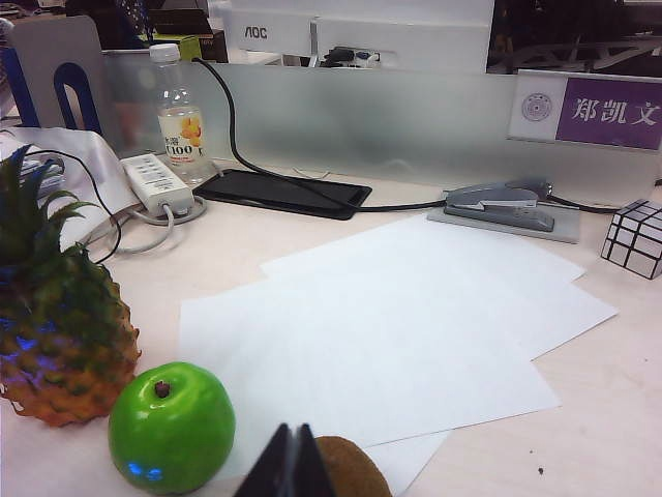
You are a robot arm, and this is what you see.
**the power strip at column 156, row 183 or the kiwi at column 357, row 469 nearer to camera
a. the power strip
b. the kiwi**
b. the kiwi

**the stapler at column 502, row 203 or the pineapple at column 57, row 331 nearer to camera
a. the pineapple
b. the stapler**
a. the pineapple

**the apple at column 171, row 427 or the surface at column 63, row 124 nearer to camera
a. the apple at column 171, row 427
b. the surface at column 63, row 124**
a. the apple at column 171, row 427

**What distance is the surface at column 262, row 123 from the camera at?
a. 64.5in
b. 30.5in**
b. 30.5in

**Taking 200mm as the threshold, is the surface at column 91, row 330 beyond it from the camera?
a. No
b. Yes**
b. Yes

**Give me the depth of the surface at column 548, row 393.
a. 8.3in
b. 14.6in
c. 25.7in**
b. 14.6in

